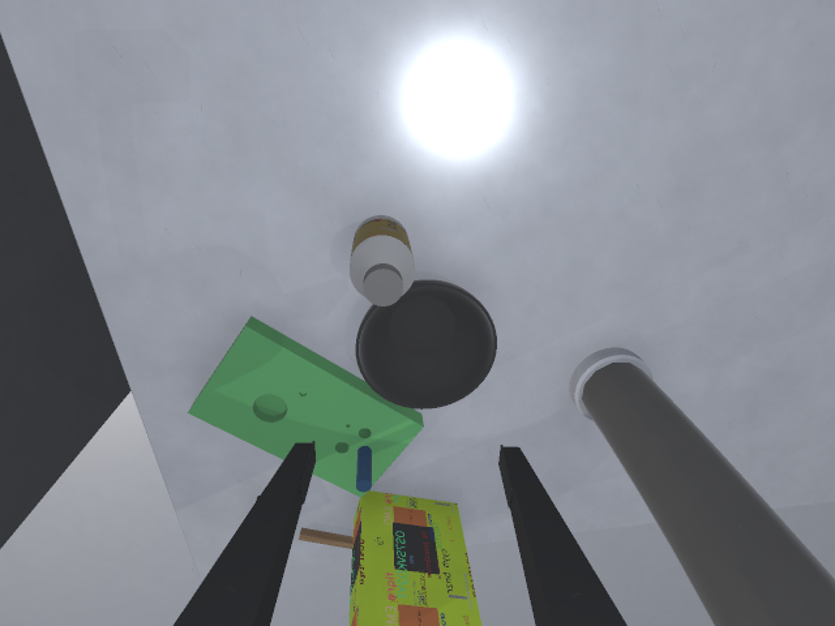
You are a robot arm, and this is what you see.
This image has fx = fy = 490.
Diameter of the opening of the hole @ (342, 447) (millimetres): 16
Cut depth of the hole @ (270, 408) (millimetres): 13
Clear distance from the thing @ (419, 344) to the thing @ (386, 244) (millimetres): 6
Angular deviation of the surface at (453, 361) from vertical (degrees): 44
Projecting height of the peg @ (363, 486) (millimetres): 54
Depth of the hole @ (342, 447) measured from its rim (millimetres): 17
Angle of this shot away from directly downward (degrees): 24
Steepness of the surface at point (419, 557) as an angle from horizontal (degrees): 90
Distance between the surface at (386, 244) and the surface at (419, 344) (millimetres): 167
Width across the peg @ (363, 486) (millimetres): 16
